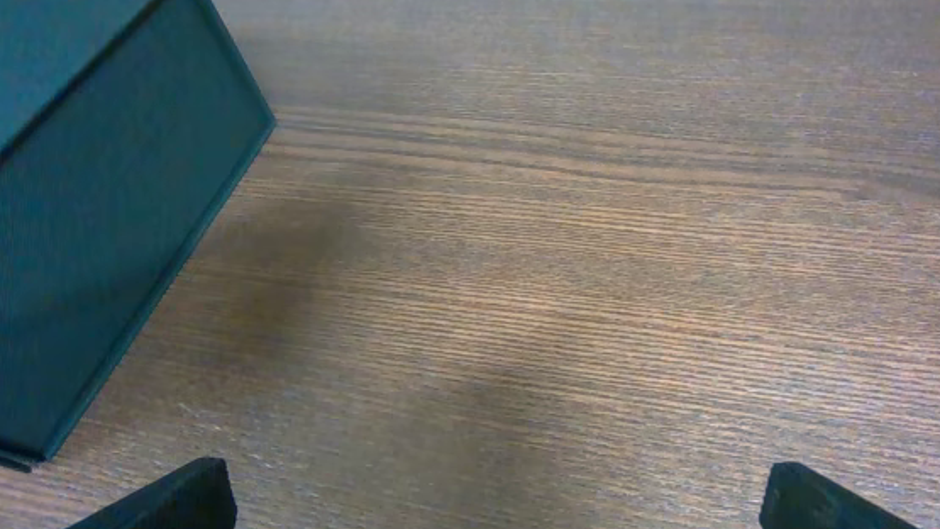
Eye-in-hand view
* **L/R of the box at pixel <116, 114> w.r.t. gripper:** left
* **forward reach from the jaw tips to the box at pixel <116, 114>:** 13.2cm
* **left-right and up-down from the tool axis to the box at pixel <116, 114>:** left by 13.8cm / up by 4.7cm
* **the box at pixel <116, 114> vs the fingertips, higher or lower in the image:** higher
